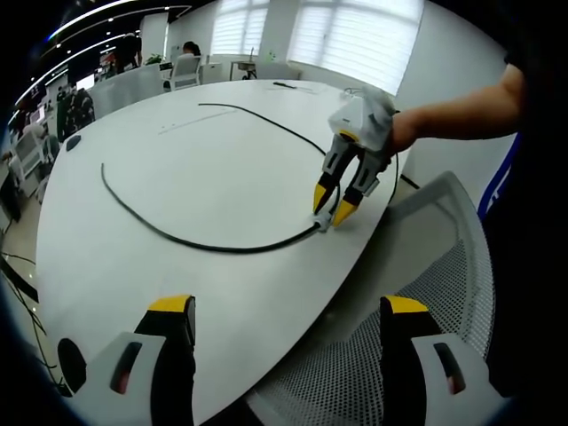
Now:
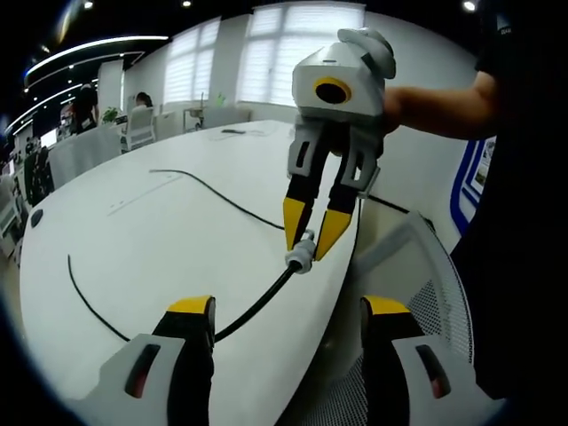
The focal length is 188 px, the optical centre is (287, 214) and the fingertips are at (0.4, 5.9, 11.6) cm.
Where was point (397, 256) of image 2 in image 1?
[431, 208]
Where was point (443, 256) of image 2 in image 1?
[475, 219]
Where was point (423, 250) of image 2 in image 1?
[457, 208]
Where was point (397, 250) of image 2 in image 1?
[430, 203]
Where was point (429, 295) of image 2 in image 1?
[460, 255]
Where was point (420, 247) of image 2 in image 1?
[454, 204]
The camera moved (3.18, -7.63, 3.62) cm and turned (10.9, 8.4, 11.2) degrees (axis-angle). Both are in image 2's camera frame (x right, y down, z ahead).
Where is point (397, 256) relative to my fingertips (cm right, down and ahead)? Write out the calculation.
In image 1: (431, 208)
Lens distortion: too large to triangulate
Depth by eye ≈ 27.6 cm
Right of the camera ≈ 18.8 cm
Down from the camera ≈ 7.1 cm
Offset = (right, down, depth) - fingertips = (18.8, 7.1, 27.6) - (0.4, 5.9, 11.6) = (18.4, 1.2, 16.0) cm
Between the fingers? no
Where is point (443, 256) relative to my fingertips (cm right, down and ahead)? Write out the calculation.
In image 1: (475, 219)
Lens distortion: too large to triangulate
Depth by eye ≈ 17.6 cm
Right of the camera ≈ 20.2 cm
Down from the camera ≈ 5.3 cm
Offset = (right, down, depth) - fingertips = (20.2, 5.3, 17.6) - (0.4, 5.9, 11.6) = (19.8, -0.6, 6.0) cm
Between the fingers? no
